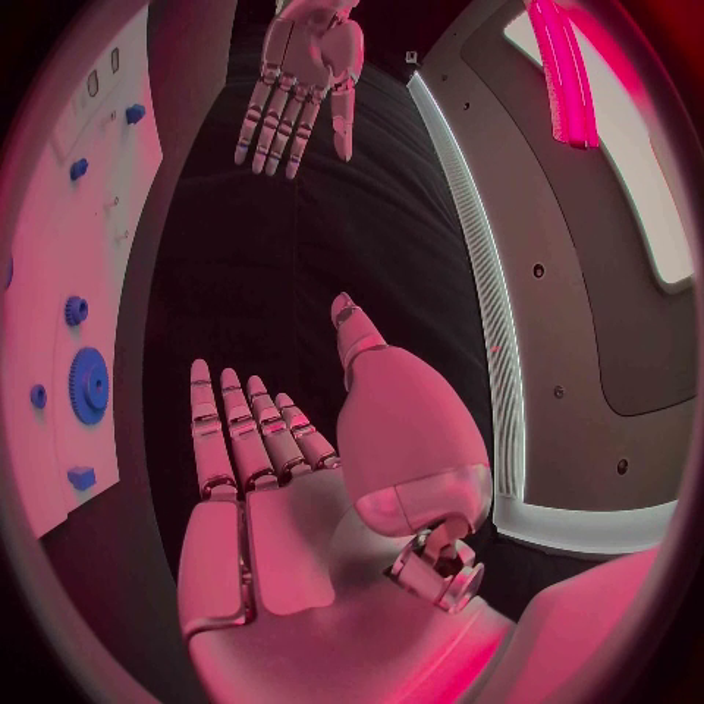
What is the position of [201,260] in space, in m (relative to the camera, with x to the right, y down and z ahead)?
(-0.358, -0.181, 0.390)

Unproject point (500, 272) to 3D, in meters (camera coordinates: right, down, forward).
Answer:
(1.033, -0.429, 1.047)

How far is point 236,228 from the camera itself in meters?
0.447

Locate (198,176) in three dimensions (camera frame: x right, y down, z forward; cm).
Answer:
(-44.4, -42.2, 40.3)

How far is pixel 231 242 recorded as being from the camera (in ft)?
1.422

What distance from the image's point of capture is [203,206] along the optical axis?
40.4 centimetres

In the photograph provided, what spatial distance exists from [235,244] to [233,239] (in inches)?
0.50

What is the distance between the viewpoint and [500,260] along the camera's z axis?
1051mm

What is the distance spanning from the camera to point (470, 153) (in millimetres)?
1111

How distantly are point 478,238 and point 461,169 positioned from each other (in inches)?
23.60

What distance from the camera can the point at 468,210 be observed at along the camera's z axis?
45.01 inches

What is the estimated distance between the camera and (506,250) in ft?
3.301

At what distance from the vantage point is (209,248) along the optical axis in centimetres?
40.2

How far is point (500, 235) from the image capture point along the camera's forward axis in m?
1.030

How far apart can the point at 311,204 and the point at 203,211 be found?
0.337 metres
